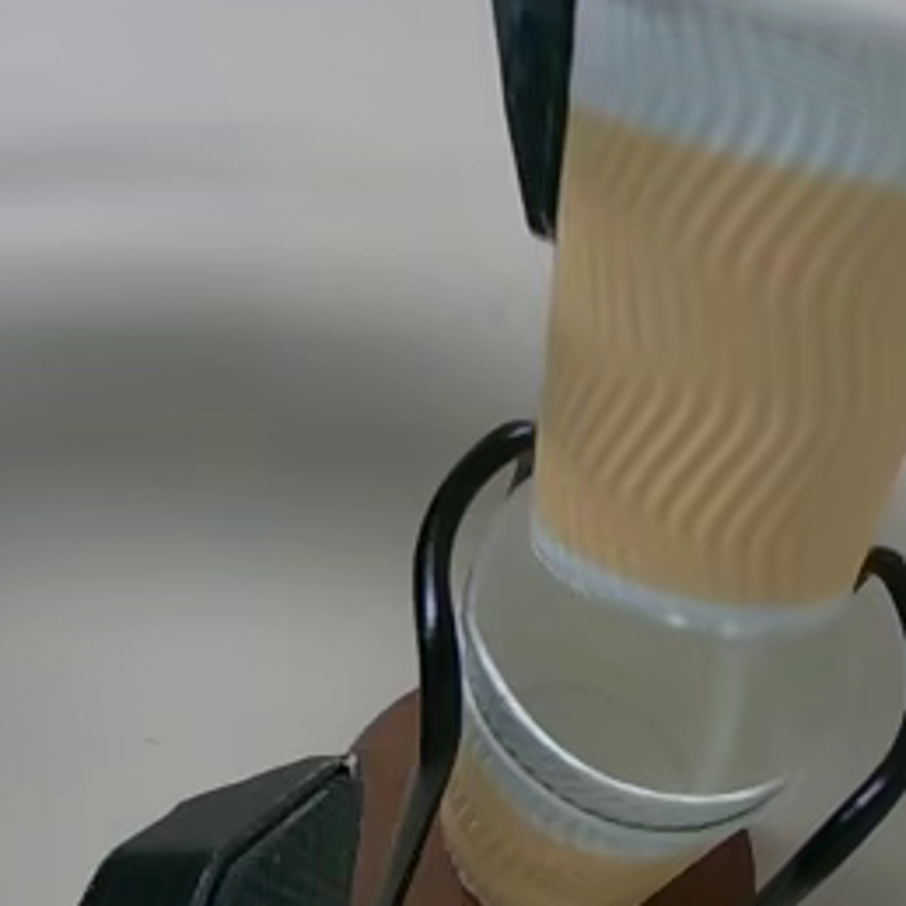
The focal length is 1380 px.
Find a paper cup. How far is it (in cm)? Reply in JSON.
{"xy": [788, 166], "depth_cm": 16.9}
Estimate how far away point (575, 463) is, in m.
0.207
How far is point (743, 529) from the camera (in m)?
0.203
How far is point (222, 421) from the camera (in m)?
0.374
